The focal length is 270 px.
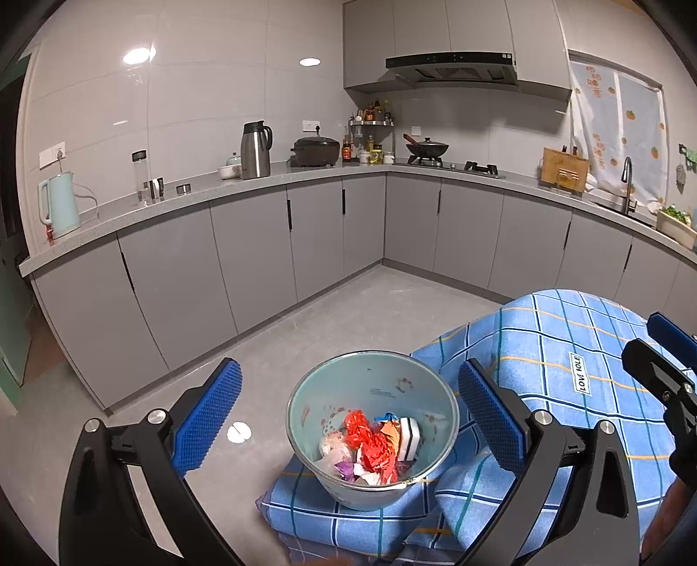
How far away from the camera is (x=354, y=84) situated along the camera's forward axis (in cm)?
179.5

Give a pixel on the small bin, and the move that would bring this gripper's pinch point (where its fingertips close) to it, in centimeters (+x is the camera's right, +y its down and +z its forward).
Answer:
(372, 428), offset (3.9, 20.5, 27.7)

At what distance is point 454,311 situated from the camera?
1.559 metres

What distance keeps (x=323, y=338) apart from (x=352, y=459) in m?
1.039

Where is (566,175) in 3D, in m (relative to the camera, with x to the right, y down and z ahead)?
(1.497, -0.763, 1.283)

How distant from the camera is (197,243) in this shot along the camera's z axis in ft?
3.081

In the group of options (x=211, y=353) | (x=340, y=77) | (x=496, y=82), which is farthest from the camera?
(x=340, y=77)

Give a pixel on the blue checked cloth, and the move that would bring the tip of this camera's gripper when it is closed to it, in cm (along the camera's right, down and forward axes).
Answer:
(544, 348), offset (33.0, 7.0, 23.0)

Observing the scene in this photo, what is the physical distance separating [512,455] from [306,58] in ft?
7.606

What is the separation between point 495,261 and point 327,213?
1060mm

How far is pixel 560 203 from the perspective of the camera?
1087 mm

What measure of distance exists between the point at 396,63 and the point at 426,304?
1703mm

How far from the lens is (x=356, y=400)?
1.456ft

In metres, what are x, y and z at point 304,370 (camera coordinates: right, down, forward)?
(-0.205, 0.381, 1.170)

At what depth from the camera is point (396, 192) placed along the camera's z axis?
5.847ft

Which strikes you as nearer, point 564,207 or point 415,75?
point 564,207

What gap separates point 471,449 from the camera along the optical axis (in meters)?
0.355

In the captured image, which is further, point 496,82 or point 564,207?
point 496,82

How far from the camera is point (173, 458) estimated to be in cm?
5.6
